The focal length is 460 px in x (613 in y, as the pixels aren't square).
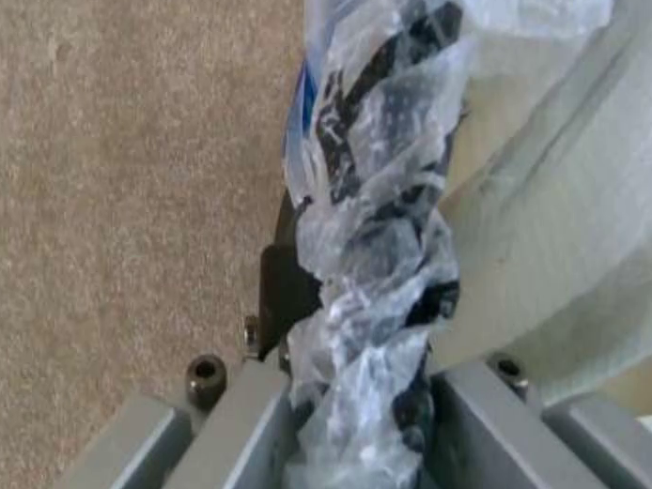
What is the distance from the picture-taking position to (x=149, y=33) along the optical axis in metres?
0.311

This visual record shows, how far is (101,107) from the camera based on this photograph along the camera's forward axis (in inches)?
11.72

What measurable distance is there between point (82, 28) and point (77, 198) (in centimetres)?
9.3

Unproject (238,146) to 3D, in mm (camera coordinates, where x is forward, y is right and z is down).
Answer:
(313, -62, -51)

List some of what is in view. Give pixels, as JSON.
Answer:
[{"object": "clear liner bag", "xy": [384, 207]}]

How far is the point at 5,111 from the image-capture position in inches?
11.27

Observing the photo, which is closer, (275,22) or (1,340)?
(1,340)

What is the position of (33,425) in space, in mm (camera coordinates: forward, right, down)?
(267, -183, 86)

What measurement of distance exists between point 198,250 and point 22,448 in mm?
143

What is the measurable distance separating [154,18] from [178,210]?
0.108m

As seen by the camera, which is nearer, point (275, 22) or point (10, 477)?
point (10, 477)

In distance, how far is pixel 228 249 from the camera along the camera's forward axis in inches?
11.92

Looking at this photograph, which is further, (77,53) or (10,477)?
(77,53)

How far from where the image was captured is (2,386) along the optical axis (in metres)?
0.267

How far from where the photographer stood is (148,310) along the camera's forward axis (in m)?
0.288

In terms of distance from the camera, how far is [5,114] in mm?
286

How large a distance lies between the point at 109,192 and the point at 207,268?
76 mm

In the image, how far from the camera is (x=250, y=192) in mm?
311
